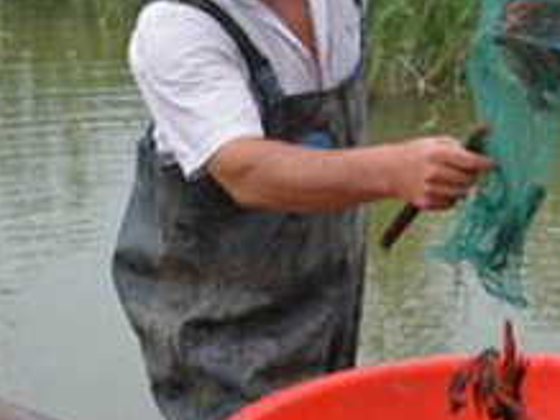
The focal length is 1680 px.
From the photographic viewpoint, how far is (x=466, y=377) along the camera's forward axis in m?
2.43

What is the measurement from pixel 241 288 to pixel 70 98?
11.4 feet

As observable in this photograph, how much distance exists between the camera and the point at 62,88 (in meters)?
6.31

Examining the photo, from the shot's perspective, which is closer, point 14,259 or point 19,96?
point 14,259

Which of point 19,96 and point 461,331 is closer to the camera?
point 461,331

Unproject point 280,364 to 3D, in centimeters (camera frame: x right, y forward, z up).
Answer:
(0, 286, -26)

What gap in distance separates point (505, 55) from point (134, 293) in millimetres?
920

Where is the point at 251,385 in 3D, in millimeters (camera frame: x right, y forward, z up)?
(-46, 2846, -293)

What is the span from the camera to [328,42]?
275 cm

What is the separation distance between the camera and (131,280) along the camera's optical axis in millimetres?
2902

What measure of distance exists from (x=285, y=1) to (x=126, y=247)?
50 centimetres

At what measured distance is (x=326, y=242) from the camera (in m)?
2.83

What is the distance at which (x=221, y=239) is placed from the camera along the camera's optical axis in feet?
9.05

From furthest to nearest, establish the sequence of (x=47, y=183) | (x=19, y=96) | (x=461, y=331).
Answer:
(x=19, y=96) > (x=47, y=183) > (x=461, y=331)

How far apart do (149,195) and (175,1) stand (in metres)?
0.39

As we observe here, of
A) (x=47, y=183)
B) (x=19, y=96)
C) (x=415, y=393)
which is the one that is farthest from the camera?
(x=19, y=96)

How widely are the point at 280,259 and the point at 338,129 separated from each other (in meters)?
0.24

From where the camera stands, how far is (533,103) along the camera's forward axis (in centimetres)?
227

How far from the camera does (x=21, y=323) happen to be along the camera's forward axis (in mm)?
4270

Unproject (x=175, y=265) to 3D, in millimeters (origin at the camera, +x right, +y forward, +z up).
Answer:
(-172, 2811, -90)

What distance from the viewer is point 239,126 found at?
8.02ft

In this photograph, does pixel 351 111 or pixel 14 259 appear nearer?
pixel 351 111

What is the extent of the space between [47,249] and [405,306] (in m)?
1.06
